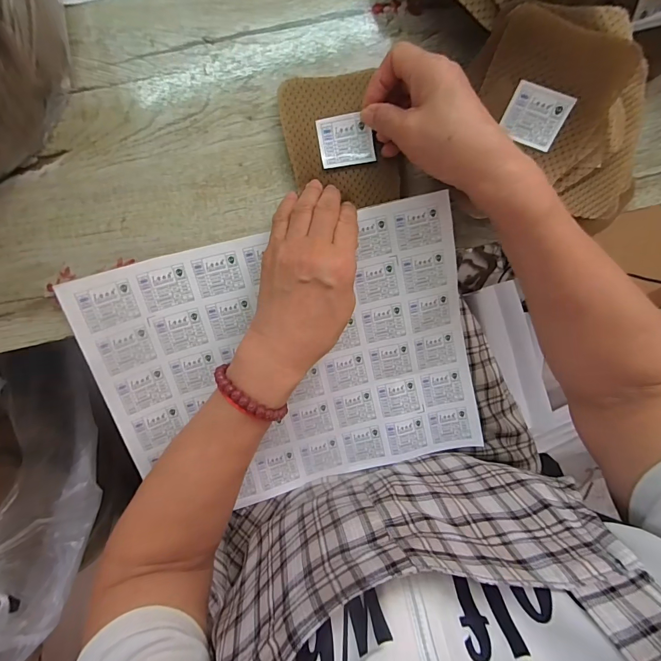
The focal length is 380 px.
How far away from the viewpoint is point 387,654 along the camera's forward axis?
18.6cm

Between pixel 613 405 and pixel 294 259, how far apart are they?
0.839ft

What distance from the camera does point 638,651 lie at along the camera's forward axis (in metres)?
0.17

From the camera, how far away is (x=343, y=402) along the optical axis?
0.38m

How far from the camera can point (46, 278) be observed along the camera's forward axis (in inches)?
12.44

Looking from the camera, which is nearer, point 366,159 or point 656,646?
point 656,646

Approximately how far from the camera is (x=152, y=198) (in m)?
0.32

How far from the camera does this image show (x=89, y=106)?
0.31 metres

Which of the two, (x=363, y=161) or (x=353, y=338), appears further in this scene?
(x=353, y=338)

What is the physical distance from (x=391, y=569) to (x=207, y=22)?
417 mm

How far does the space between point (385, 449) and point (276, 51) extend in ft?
1.24

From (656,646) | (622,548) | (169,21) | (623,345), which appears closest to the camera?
(656,646)

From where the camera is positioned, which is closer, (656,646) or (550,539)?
(656,646)

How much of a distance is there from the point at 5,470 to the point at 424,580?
556 millimetres

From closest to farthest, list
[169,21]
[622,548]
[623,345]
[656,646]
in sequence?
[656,646] < [622,548] < [623,345] < [169,21]

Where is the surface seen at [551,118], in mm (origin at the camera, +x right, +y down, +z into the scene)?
(178, -172, 307)

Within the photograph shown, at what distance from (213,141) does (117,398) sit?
0.23 metres

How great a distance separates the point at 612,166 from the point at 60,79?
459mm

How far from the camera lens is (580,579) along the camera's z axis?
195 mm

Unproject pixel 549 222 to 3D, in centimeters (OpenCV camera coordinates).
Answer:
(14.9, -7.4, 25.8)

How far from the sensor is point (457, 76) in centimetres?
25.2

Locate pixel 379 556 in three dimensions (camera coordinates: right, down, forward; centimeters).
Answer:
(2.6, 11.9, 19.9)

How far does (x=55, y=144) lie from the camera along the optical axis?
0.31 m
